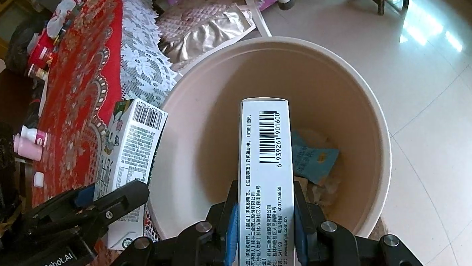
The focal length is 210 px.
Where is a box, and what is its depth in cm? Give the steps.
Position in the image: (265, 162)
Edges: (238, 193), (293, 193)
Size in the image = 293 - 238 = 55 px
Real size ≈ 2.7 cm
Distance from the camera = focal length * real size / size in the image = 210 * 2.7 / 55 = 10.3 cm
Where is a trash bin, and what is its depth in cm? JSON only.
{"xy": [330, 100], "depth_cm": 23.3}
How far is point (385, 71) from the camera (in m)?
0.840
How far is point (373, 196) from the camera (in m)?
0.142
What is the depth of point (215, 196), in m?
0.327
